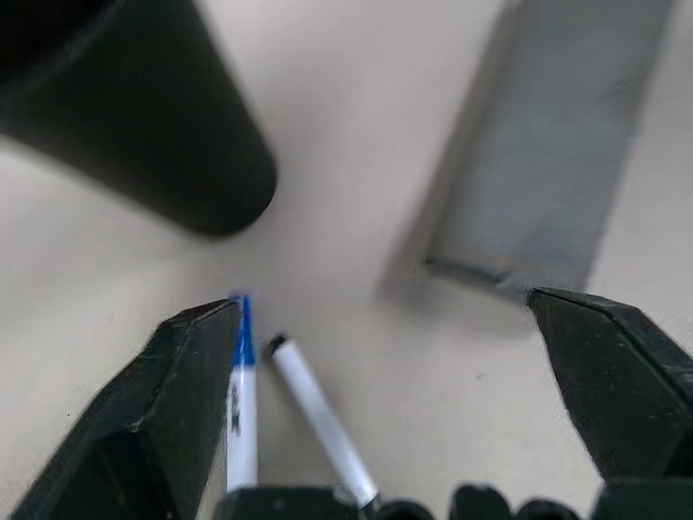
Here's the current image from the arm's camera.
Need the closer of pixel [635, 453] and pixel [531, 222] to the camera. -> pixel [635, 453]
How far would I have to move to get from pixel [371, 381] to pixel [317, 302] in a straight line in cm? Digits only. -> 4.0
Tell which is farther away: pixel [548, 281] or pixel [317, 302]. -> pixel [317, 302]
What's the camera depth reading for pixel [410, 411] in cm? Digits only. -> 16.6
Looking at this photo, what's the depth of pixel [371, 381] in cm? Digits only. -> 17.2
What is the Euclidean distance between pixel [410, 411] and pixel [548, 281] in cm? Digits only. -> 7.1
